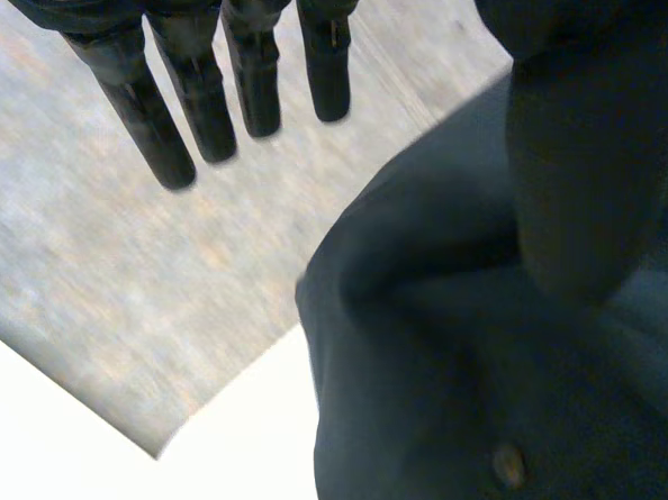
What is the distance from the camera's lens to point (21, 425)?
46.1 centimetres

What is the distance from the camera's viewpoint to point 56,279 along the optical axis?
1.749 ft

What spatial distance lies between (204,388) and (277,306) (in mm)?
152

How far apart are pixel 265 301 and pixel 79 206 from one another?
250mm

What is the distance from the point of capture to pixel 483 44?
53.9 centimetres

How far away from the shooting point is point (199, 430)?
1.777 ft

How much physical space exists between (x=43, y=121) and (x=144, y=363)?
1.027ft

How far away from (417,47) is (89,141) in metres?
0.399

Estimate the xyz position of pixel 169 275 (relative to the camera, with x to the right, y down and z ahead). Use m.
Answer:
(-0.206, 0.032, 0.551)

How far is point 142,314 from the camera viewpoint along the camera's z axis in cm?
55.7

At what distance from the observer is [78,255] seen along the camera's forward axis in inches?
20.88

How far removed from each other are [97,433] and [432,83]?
23.56 inches

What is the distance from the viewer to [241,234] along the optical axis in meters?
0.551

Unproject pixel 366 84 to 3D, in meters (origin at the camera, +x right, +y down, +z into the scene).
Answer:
(0.039, -0.198, 0.532)

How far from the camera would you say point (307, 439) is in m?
0.359

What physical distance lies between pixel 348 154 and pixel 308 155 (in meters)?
0.049

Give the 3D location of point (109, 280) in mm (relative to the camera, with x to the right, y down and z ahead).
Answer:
(-277, 38, 542)

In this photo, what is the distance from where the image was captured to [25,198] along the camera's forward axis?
1.666 ft
